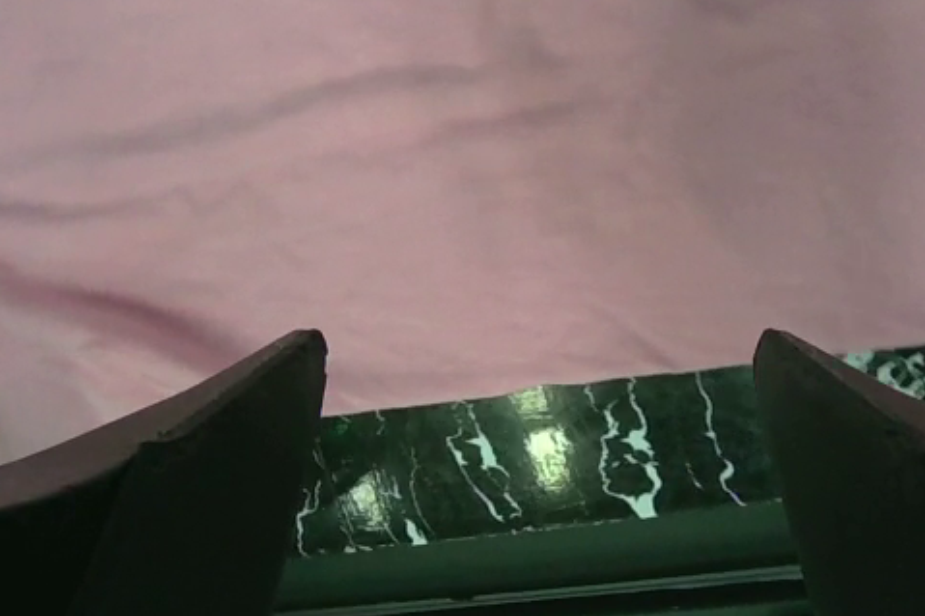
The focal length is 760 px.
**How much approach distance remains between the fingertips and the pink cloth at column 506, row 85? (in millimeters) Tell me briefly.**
About 144 millimeters, forward only.

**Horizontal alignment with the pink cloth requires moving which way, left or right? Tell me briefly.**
left

